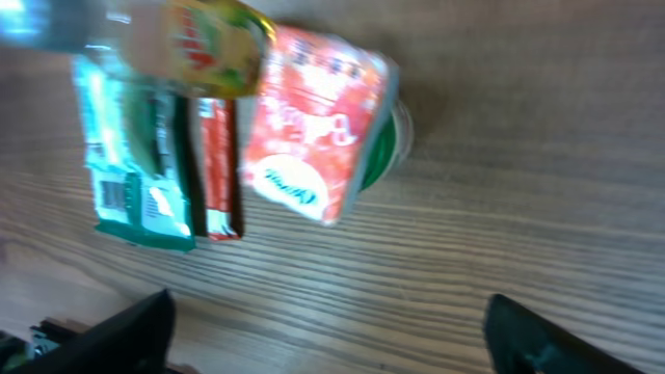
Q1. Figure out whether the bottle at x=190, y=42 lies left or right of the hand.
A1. left

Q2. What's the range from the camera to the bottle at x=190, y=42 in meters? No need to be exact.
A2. approx. 0.17 m

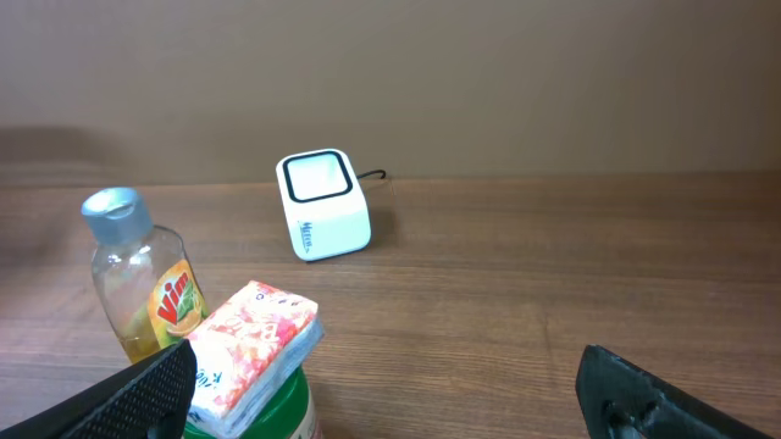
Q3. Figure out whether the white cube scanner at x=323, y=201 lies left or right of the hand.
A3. left

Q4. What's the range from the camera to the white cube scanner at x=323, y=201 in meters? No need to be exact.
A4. approx. 0.43 m

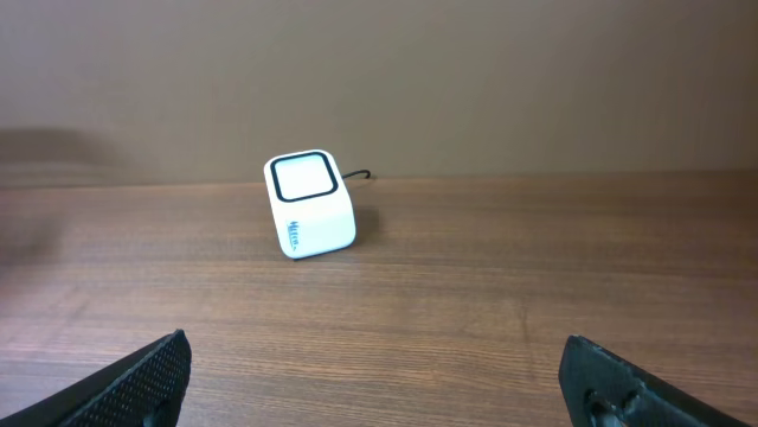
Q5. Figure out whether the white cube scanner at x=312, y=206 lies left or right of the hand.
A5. left

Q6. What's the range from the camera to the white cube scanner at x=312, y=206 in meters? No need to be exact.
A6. approx. 0.43 m

